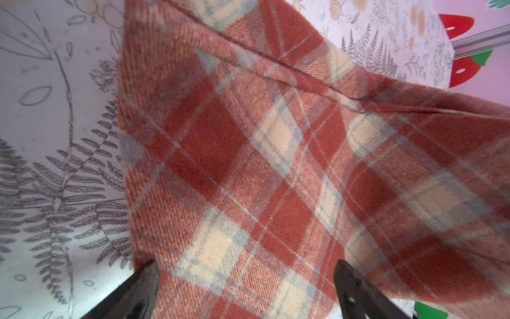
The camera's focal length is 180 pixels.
The planar move that aligns the end effector with the plaid cloth at <298, 162> is 47 millimetres right and 21 millimetres up.
The plaid cloth at <298, 162> has a depth from the camera of 158 millimetres.
